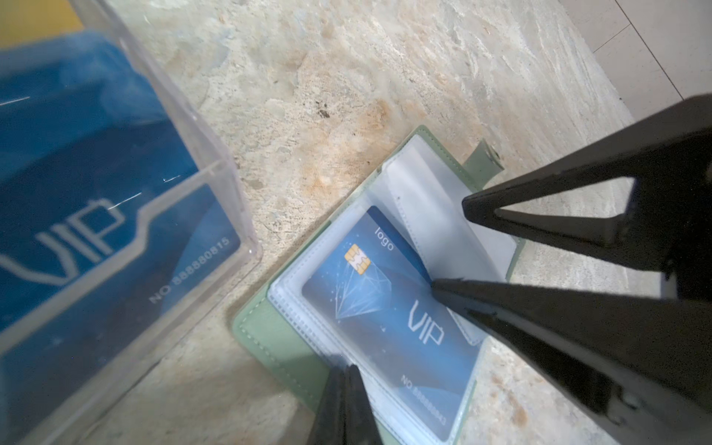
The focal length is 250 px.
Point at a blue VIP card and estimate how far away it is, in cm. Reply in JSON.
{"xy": [367, 289], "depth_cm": 10.8}
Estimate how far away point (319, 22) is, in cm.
16.4
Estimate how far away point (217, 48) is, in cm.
12.6
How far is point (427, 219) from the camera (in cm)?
14.0
